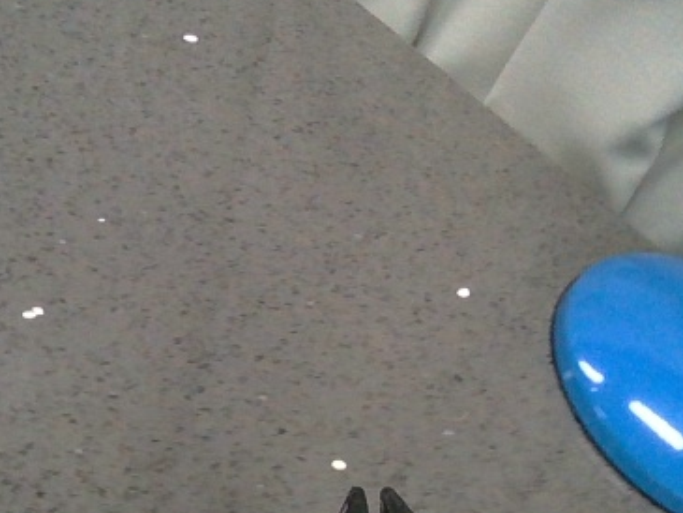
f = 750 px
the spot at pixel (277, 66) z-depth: 40 centimeters
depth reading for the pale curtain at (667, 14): 34 centimeters
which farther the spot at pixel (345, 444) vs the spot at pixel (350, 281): the spot at pixel (350, 281)
